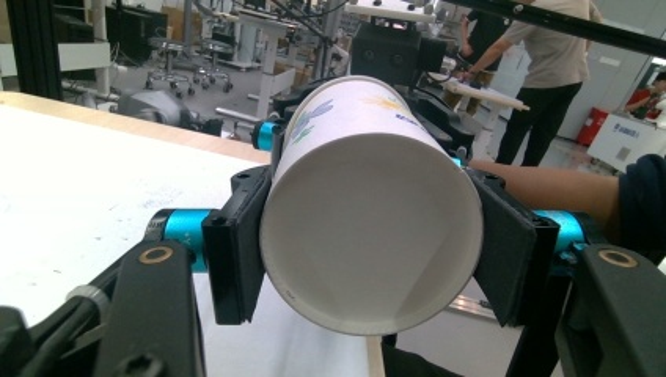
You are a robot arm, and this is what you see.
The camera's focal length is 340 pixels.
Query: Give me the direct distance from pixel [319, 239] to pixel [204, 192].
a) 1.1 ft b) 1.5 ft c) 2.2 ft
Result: a
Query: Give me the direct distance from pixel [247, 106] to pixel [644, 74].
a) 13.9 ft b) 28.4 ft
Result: a
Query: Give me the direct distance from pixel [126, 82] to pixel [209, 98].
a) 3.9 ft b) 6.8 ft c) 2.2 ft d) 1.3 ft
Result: c
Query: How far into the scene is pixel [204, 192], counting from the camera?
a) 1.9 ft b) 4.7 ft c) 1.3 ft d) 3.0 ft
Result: c
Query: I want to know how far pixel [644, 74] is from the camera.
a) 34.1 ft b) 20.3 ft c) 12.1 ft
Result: c
